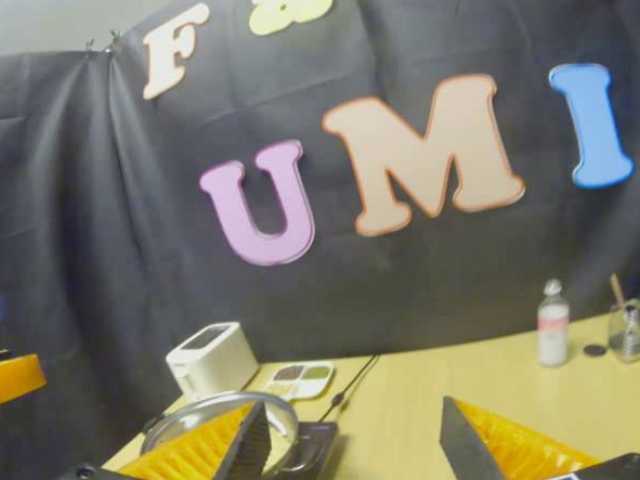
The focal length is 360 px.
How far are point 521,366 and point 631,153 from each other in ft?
1.930

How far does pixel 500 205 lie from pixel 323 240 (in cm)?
39.6

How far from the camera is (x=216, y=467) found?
0.083 m

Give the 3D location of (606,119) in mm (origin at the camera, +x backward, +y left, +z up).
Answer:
(-511, -598, 312)

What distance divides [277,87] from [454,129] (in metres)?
0.410

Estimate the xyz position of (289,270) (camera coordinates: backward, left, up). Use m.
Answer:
(-0.825, 0.073, -0.082)

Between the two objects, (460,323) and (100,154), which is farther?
(100,154)

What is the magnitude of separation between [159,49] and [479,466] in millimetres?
1177

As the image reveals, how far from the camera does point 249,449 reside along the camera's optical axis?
105mm

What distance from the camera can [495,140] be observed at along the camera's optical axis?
24.04 inches

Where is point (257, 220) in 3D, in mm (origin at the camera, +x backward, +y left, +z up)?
(-820, 150, 54)

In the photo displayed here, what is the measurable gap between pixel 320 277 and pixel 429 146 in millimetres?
413

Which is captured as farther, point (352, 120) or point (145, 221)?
point (145, 221)

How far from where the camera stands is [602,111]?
50.9cm

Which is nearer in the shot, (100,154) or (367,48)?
(367,48)

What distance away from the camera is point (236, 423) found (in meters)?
0.115

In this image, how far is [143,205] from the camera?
88.3 cm

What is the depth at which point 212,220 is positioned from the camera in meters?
0.855

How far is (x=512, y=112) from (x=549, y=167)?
0.491 feet

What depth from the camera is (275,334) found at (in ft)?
2.899

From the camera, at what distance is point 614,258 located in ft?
1.896
